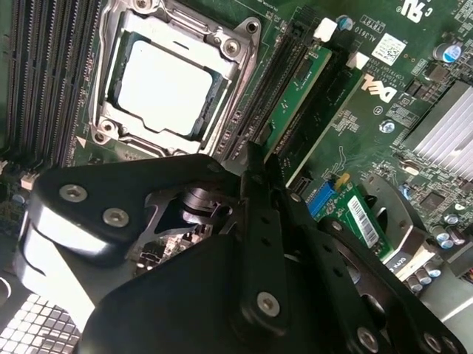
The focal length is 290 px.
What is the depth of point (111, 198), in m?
0.079
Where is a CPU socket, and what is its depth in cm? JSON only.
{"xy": [178, 70], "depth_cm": 15.0}
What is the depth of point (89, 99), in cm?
16.6
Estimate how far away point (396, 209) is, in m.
0.132
